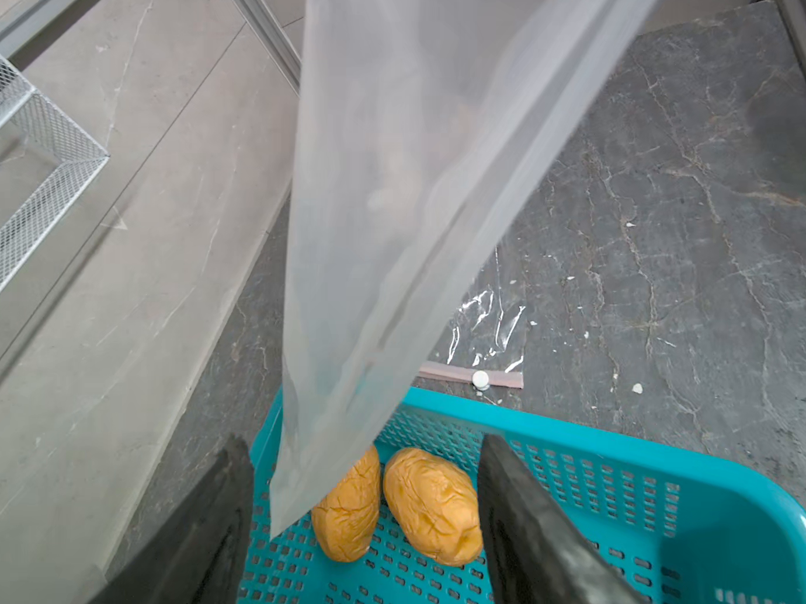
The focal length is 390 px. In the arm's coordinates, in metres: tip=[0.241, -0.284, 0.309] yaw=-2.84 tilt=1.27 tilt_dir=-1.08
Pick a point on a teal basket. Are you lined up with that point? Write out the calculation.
Teal basket: pixel (701, 532)
Spot straight below the gripper: (574, 576)
Error right in the image ~ 0.083 m
Error up in the image ~ 0.013 m
Image right, in the arm's axes = (cos(yaw), sin(yaw)) = (cos(-2.84), sin(-2.84)) = (-0.955, -0.297)
Image up, in the arm's axes = (-sin(yaw), cos(yaw)) = (0.297, -0.955)
Move = error right * image right + error up * image up = 0.083 * (-0.955, -0.297) + 0.013 * (0.297, -0.955) = (-0.075, -0.037) m
Target = tip + move = (0.241, -0.284) + (-0.075, -0.037) = (0.166, -0.321) m
Length of the move = sqrt((-0.075)**2 + (-0.037)**2) = 0.084 m
Lined up (within 0.02 m)? 0.084 >= 0.02, so no
